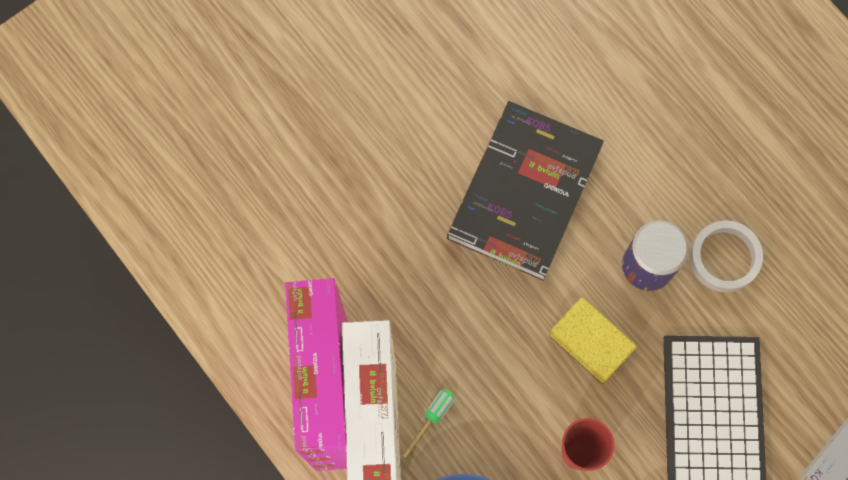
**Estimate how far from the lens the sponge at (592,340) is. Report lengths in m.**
1.8

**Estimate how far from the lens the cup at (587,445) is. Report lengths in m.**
1.8

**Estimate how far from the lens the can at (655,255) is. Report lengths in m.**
1.8

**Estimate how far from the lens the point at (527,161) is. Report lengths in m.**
1.9

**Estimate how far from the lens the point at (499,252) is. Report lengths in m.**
1.8

